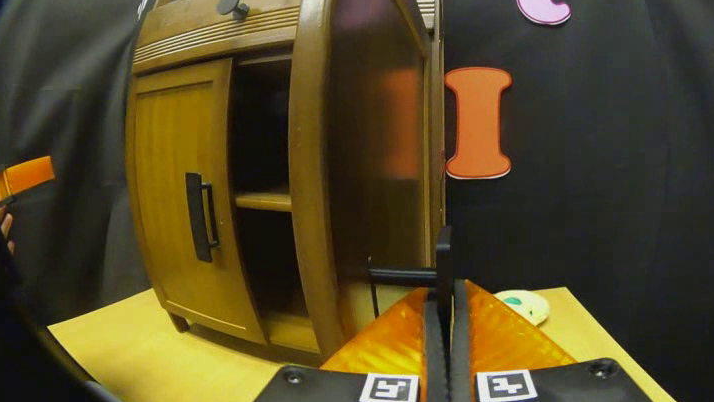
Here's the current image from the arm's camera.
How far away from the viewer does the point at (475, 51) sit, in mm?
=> Roughly 570 millimeters
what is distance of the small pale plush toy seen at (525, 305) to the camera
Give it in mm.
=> Roughly 526 millimeters
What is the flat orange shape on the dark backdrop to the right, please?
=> A letter I
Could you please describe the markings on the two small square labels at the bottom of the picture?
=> They have black and white blocky patterns, like printed tracking markers.
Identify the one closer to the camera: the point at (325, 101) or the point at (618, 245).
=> The point at (325, 101)
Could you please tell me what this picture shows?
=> A gripper with orange fingers is at the handle of an open door on a small wooden cabinet, which stands on a yellow surface in front of a black backdrop.
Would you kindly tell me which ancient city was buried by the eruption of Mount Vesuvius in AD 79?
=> The Roman city of Pompeii was buried by that eruption.
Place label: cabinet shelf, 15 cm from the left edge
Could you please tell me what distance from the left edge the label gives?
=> 15 cm
